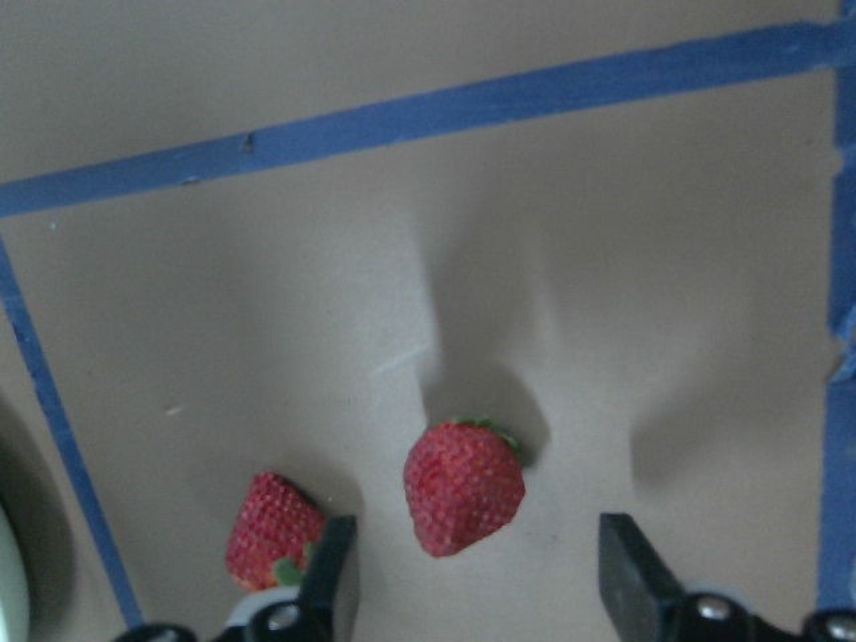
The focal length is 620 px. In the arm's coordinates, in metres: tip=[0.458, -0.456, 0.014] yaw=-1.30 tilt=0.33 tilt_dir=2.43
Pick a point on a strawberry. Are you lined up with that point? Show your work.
Strawberry: at (464, 488)
Spot straight below the gripper: (477, 546)
Offset right in the picture ≈ -0.001 m
Offset up in the picture ≈ 0.021 m
Picture right, in the arm's axes = (cos(yaw), sin(yaw)) = (cos(-1.30), sin(-1.30)) = (0.267, -0.964)
Picture up, in the arm's axes = (-sin(yaw), cos(yaw)) = (0.964, 0.267)
Move = offset right × picture right + offset up × picture up = -0.001 × (0.267, -0.964) + 0.021 × (0.964, 0.267) = (0.020, 0.007) m
New position = tip + move = (0.458, -0.456) + (0.020, 0.007) = (0.478, -0.449) m
Distance to move = √(0.020² + 0.007²) = 0.021 m
Lined up (within 0.02 m)? 0.021 ≥ 0.02, so no
